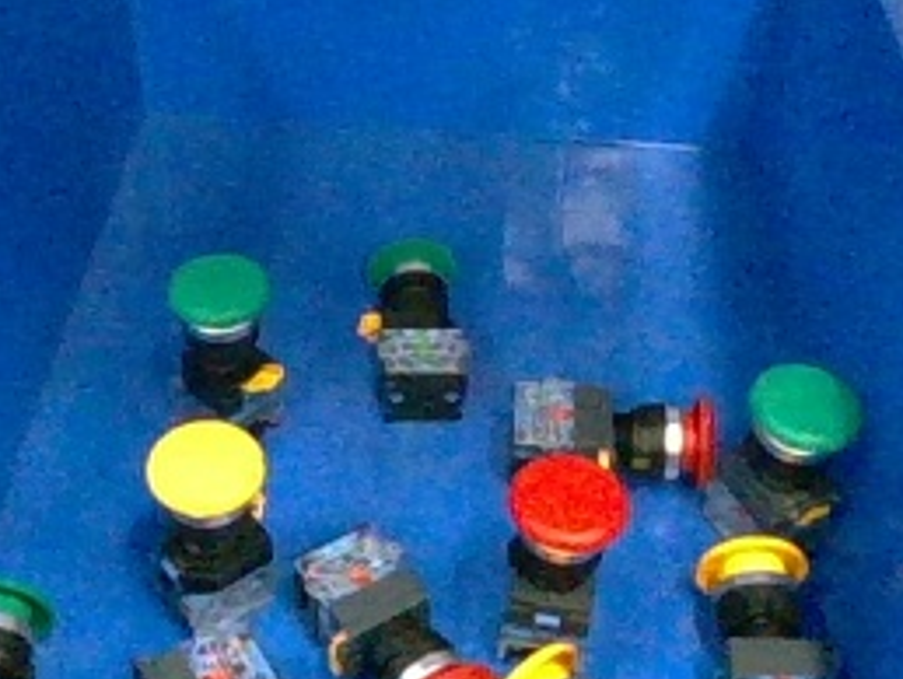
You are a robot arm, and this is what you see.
### Would a block dropped immediately to the image-left of the yellow button at (204, 467) crowd the space between the yellow button at (204, 467) and the red cap at (568, 502)?
no

### Scanning the photo from the right edge inward, does the red cap at (568, 502) show up later than the yellow button at (204, 467)?
no

